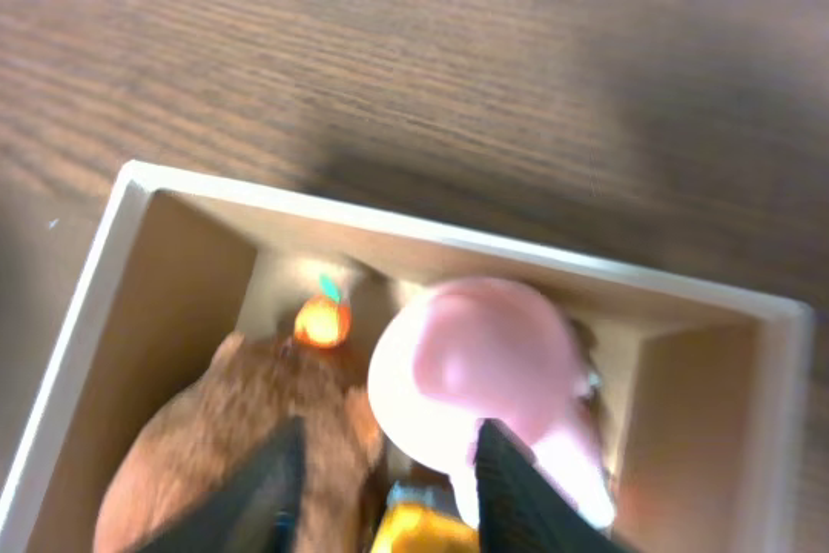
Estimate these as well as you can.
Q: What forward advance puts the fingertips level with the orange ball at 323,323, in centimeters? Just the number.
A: 9
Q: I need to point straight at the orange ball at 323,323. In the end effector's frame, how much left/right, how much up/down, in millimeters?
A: left by 25 and down by 22
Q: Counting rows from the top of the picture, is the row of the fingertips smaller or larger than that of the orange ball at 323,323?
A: larger
